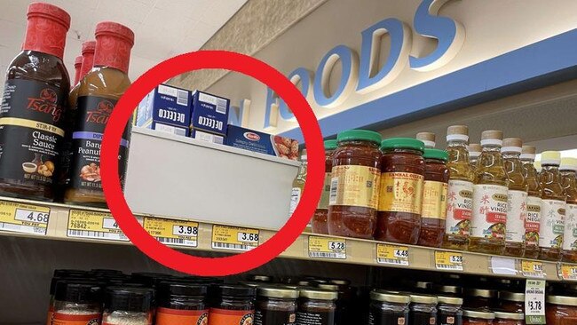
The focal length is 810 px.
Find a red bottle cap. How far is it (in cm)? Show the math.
Location: (113, 45)
Edge pixels: (110, 21), (115, 67)
Span in the image = √((115 − 110)² + (67 − 21)²) = 46 px
Real span ≈ 5.3 cm
Depth = focal length × real span ÷ span in the image = 810 × 5.3 ÷ 46 = 93.3 cm
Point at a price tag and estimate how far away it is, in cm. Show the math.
Location: (93, 225)
Edge pixels: (68, 220), (127, 237)
Span in the image = √((127 − 68)² + (237 − 220)²) = 61 px
Real span ≈ 6.4 cm
Depth = focal length × real span ÷ span in the image = 810 × 6.4 ÷ 61 = 85.0 cm
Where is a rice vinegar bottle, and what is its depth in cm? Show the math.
Location: (489, 198)
Edge pixels: (487, 253), (493, 130)
Span in the image = √((493 − 487)² + (253 − 130)²) = 123 px
Real span ≈ 18.4 cm
Depth = focal length × real span ÷ span in the image = 810 × 18.4 ÷ 123 = 121.2 cm
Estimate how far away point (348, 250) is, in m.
1.040
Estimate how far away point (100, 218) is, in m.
0.862
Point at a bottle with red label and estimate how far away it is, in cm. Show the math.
Location: (99, 114)
Edge pixels: (82, 202), (115, 23)
Span in the image = √((115 − 82)² + (202 − 23)²) = 182 px
Real span ≈ 20.3 cm
Depth = focal length × real span ÷ span in the image = 810 × 20.3 ÷ 182 = 90.3 cm
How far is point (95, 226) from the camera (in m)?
0.857
